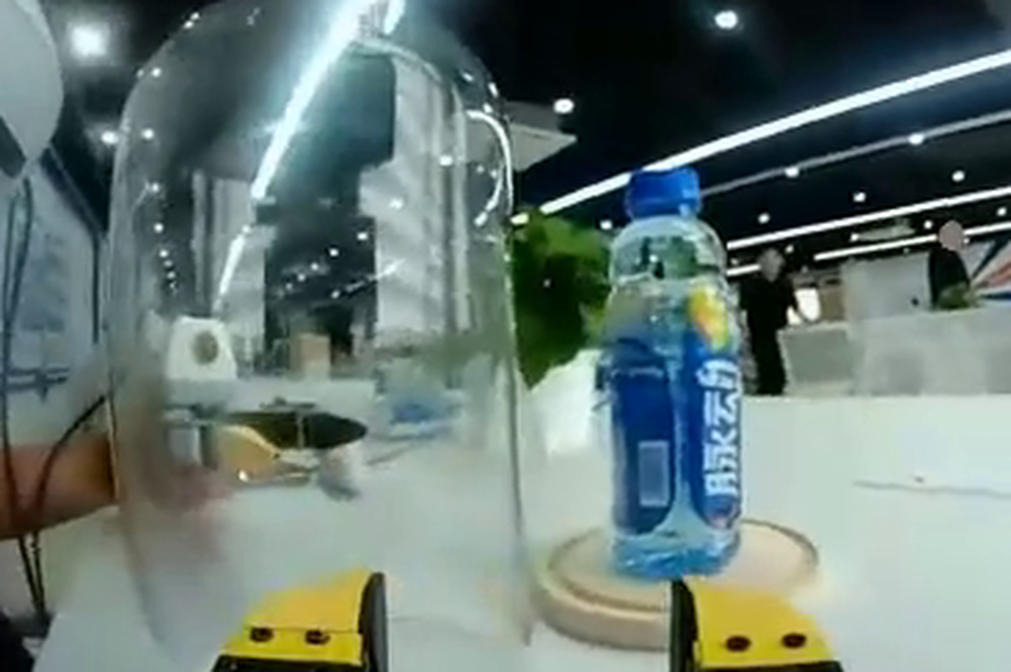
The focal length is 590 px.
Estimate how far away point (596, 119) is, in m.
4.17
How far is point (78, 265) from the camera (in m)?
4.31
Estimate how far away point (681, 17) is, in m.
2.98
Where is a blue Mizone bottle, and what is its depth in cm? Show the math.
Position in the image: (668, 312)
Opposite edges: (607, 375), (739, 373)
Apparent size = √((739 − 607)² + (375 − 373)²) = 132 px
Real size ≈ 6.6 cm
Distance from the camera = focal length × real size ÷ apparent size = 590 × 6.6 ÷ 132 = 29.5 cm
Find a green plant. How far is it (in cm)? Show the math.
Position in the image: (557, 257)
Opposite edges: (559, 218), (559, 364)
Apparent size = 364 − 218 = 146 px
Real size ≈ 17.7 cm
Distance from the camera = focal length × real size ÷ apparent size = 590 × 17.7 ÷ 146 = 71.5 cm
